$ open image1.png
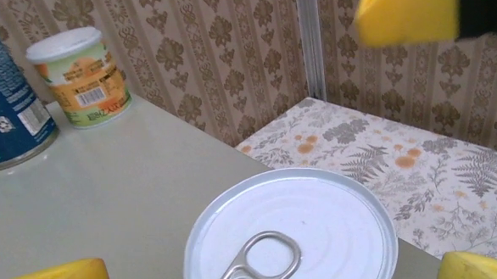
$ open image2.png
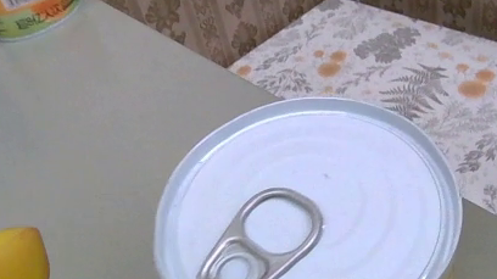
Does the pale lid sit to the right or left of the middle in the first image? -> right
